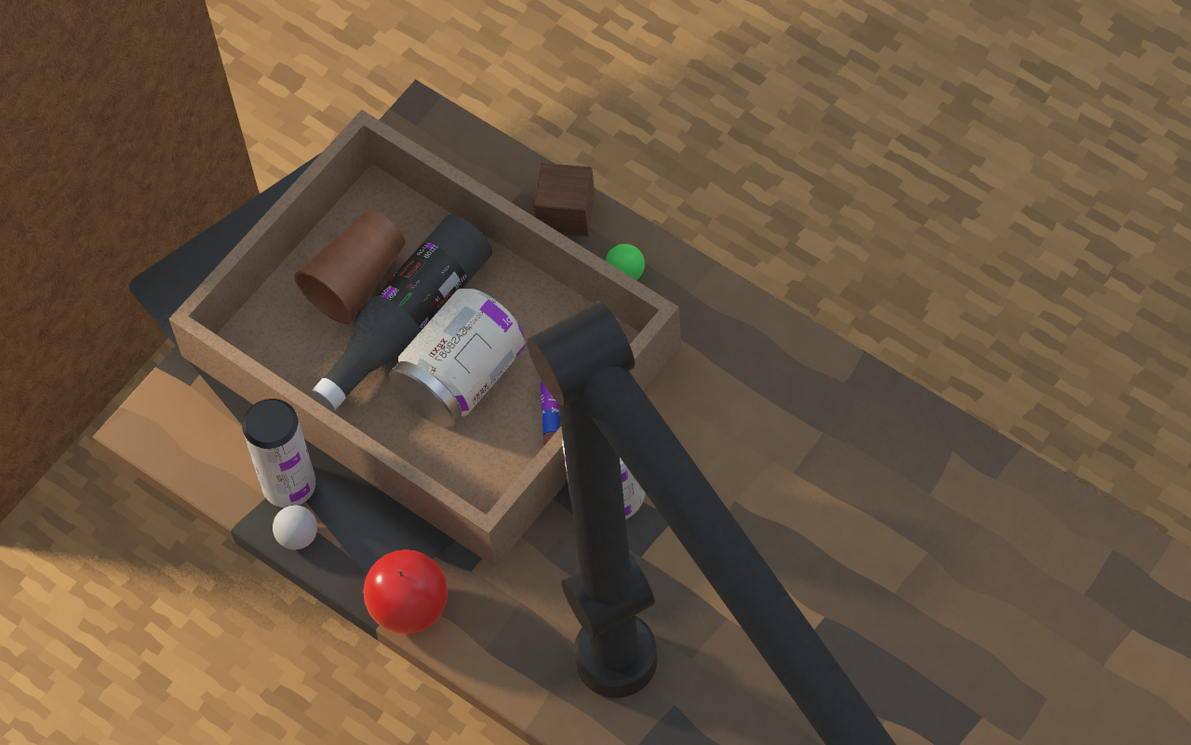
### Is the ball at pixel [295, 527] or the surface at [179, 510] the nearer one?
ball at pixel [295, 527]

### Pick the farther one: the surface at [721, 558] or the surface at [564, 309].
surface at [564, 309]

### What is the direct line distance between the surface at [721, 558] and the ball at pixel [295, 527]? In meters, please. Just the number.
0.70

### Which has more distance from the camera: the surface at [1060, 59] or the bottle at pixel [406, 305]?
surface at [1060, 59]

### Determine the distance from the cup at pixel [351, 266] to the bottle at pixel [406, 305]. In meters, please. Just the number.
0.07

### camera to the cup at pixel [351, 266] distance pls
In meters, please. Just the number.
3.12

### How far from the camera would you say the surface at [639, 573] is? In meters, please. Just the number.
2.81

